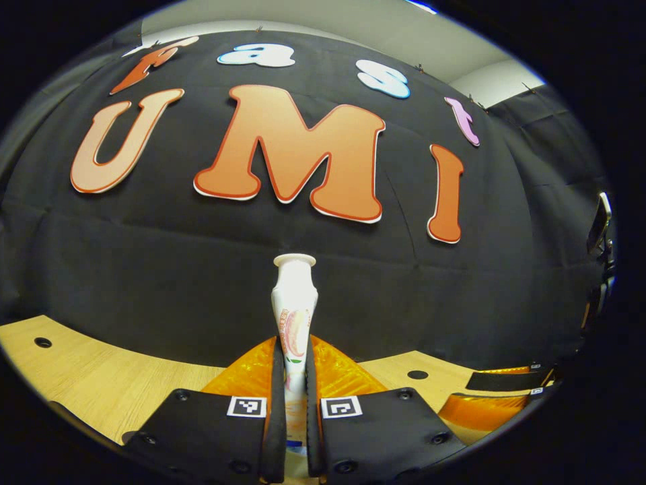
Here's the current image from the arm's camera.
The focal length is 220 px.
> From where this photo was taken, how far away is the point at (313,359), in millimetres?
104 millimetres
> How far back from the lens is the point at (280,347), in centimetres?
11.5 centimetres
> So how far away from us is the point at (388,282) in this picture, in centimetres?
49.5 centimetres
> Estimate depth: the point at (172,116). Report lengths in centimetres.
30.0 centimetres
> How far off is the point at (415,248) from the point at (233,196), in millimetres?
452 millimetres
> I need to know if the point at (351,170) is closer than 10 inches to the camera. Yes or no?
no
